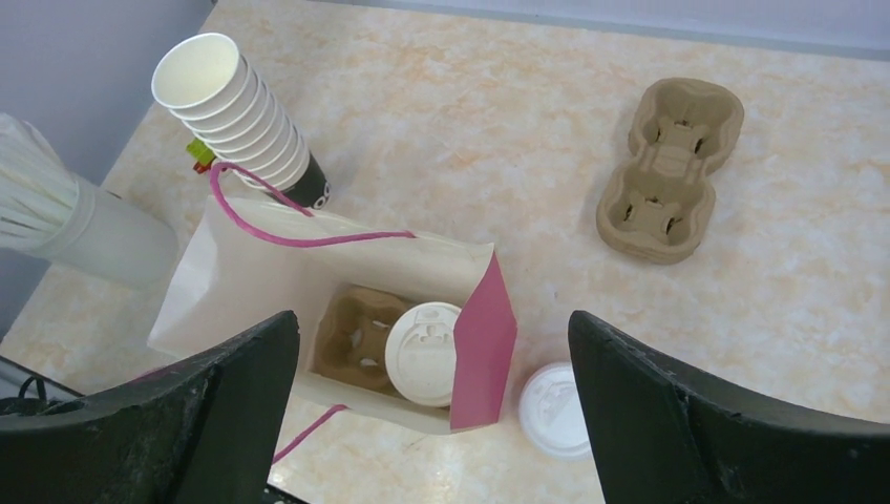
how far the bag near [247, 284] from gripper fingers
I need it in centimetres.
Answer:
The fingertips are 26.6 centimeters from the bag near [247, 284].
